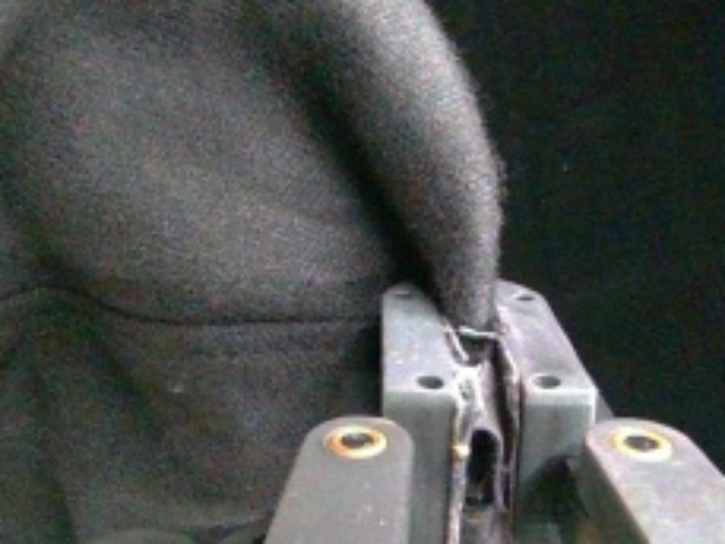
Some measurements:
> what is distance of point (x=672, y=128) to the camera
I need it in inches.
48.1 in, roughly.
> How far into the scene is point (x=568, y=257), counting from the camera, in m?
Its depth is about 1.358 m.
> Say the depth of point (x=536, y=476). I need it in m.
Approximately 0.082 m.
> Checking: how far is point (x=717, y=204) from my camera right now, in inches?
Estimated at 46.1 in.
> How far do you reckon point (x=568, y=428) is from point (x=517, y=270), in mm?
Just about 1393 mm.
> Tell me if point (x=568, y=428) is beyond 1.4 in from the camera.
Yes.
